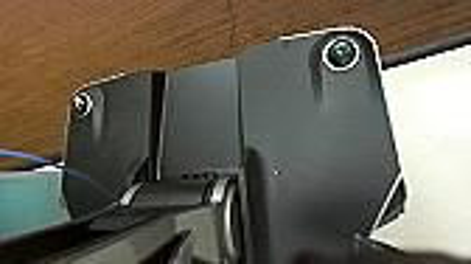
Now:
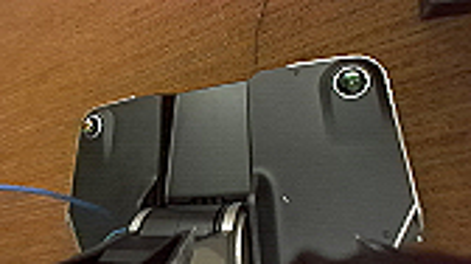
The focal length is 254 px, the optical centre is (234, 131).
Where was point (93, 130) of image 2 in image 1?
[83, 108]
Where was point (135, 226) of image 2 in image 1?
[127, 199]
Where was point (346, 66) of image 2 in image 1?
[335, 38]
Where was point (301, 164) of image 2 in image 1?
[290, 136]
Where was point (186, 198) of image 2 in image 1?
[177, 173]
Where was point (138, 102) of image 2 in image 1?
[127, 79]
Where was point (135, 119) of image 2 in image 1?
[126, 96]
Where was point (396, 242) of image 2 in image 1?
[381, 209]
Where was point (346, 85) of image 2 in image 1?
[335, 57]
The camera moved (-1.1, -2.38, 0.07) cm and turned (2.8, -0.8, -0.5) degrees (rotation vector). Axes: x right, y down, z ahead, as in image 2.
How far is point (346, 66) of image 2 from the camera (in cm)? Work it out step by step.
In image 1: (335, 38)
Lens distortion: small
Without the rotation = (335, 38) rotated by (-2.8, 0.8, 0.5) degrees = (338, 52)
Shift in y = 52 − 66 = -14 px
Pixels from centre = 52 − 131 = -79 px
Depth = (focal length × move down − pixels from centre × move ahead) ÷ shift = (254 × (-2.38) − (-79) × 0.07) ÷ (-14) = (-604.52 − (-5.53)) ÷ (-14) = -598.99 ÷ (-14) = 42.8 cm
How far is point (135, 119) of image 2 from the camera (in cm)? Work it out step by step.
In image 1: (126, 96)
Lens distortion: small
Without the rotation = (126, 96) rotated by (-2.8, 0.8, 0.5) degrees = (131, 108)
Shift in y = 108 − 119 = -11 px
Pixels from centre = 108 − 131 = -23 px
Depth = (focal length × move down − pixels from centre × move ahead) ÷ shift = (254 × (-2.38) − (-23) × 0.07) ÷ (-11) = (-604.52 − (-1.61)) ÷ (-11) = -602.91 ÷ (-11) = 54.8 cm
